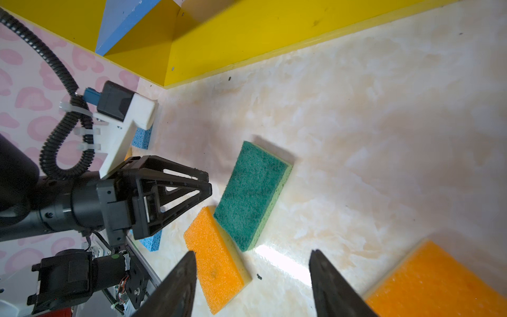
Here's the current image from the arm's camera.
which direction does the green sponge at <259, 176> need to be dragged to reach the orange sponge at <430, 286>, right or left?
right
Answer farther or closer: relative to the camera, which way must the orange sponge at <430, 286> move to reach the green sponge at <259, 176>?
farther
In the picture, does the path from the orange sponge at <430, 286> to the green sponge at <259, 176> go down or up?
up
